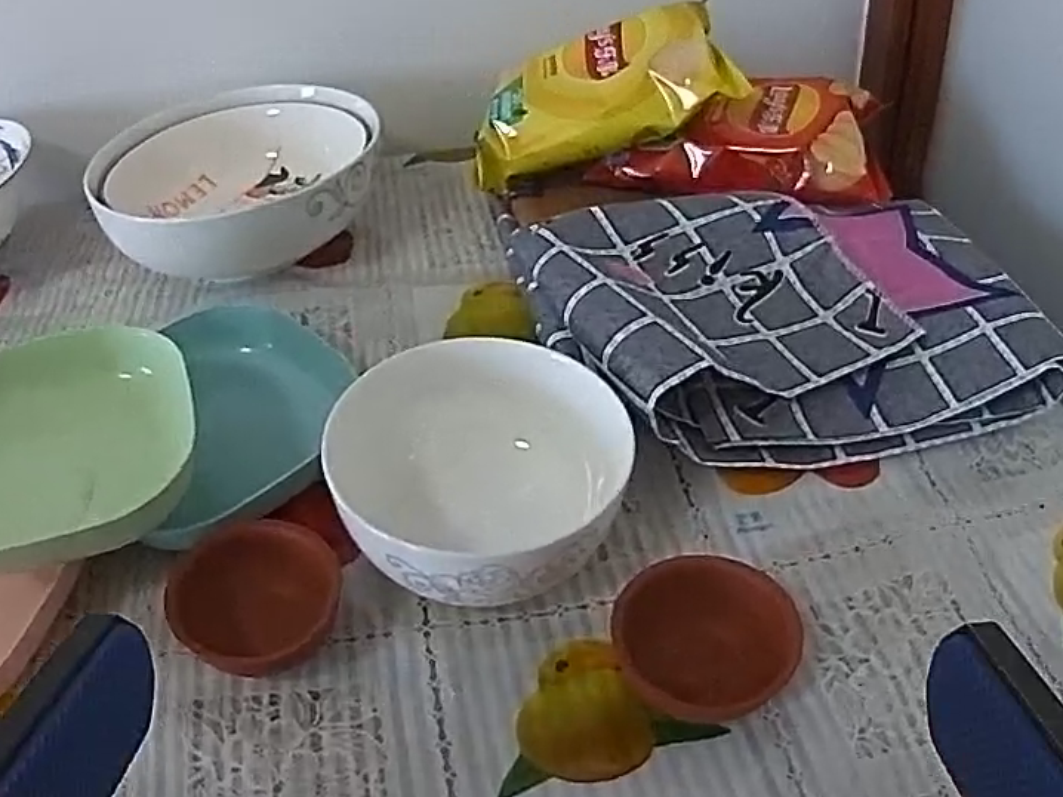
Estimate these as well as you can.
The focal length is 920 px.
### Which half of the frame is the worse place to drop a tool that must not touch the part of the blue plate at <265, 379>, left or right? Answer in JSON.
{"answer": "left"}

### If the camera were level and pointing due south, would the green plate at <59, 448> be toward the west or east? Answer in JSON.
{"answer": "east"}

